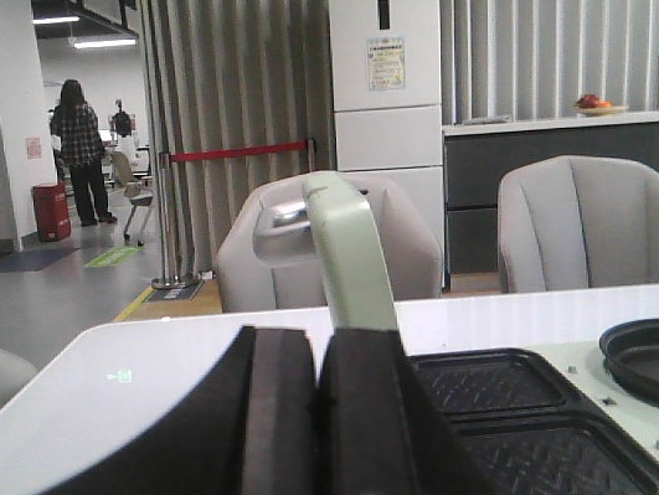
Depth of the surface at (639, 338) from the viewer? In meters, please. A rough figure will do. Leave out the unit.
0.58
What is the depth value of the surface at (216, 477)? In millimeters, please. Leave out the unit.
71
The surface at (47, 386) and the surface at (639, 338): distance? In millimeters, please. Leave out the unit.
645
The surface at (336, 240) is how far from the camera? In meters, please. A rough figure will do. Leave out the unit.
0.31
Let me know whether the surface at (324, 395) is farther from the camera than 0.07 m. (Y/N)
Y.
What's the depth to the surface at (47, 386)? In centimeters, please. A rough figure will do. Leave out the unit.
72
